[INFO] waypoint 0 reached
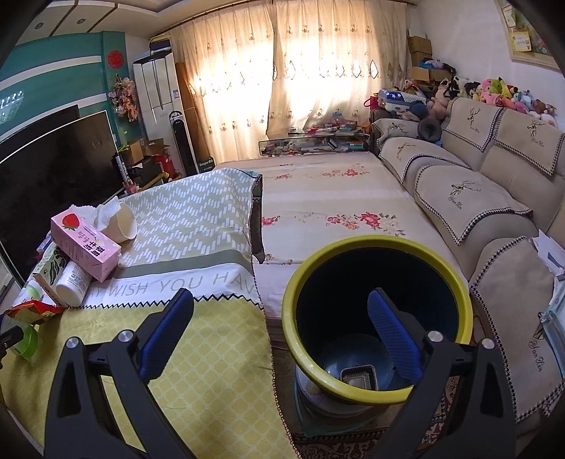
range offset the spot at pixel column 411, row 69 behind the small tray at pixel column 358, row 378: 1.3 m
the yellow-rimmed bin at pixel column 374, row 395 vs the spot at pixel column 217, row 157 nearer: The yellow-rimmed bin at pixel column 374, row 395
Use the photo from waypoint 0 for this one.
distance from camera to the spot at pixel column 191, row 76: 2.1 m
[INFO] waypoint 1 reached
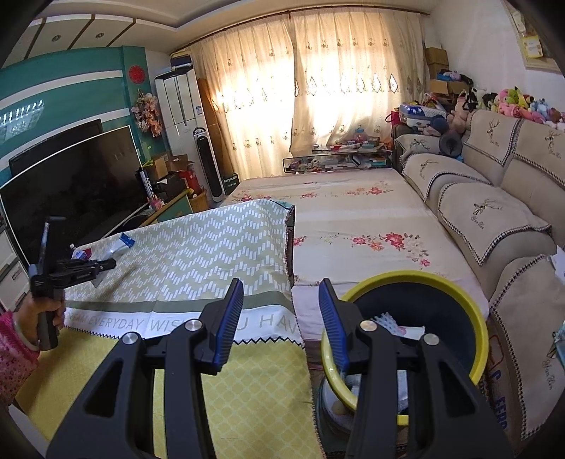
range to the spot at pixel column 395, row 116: 2.0 m
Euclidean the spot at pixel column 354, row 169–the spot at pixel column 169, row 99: 2.3 m
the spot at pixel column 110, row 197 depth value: 1.5 m
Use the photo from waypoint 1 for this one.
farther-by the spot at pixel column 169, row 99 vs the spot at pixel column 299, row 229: 0.6 m
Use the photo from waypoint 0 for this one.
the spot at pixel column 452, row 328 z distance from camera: 0.2 m
